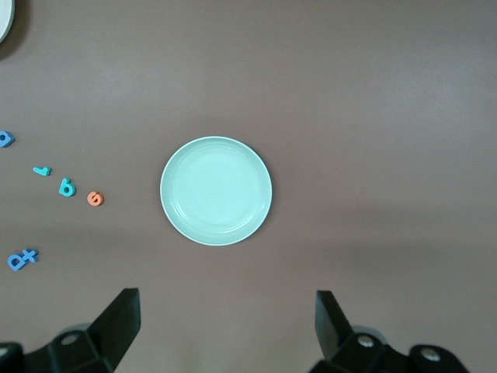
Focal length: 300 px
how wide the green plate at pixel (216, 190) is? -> The green plate at pixel (216, 190) has a width of 0.198 m.
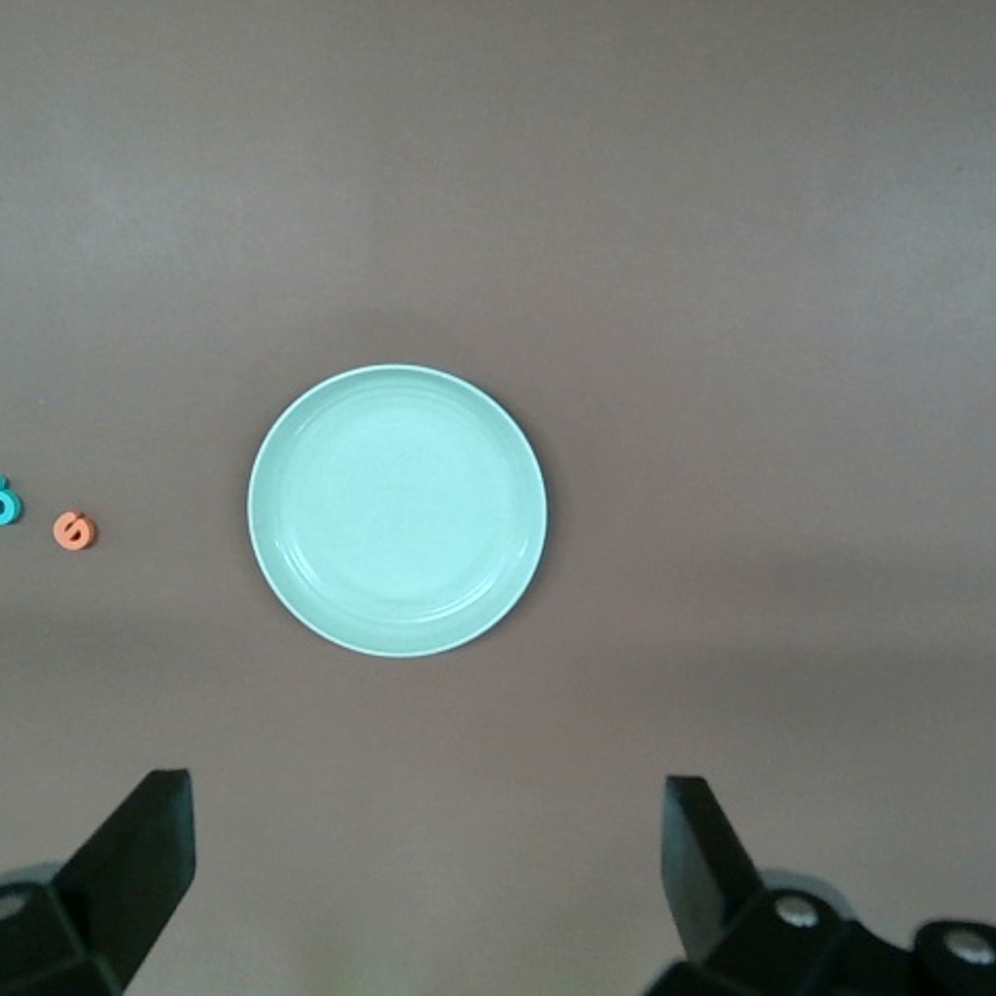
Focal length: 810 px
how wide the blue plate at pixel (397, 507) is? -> The blue plate at pixel (397, 507) has a width of 0.197 m.
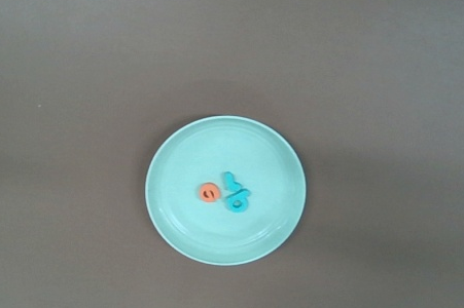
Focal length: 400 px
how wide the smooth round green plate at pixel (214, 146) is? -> The smooth round green plate at pixel (214, 146) has a width of 0.198 m.
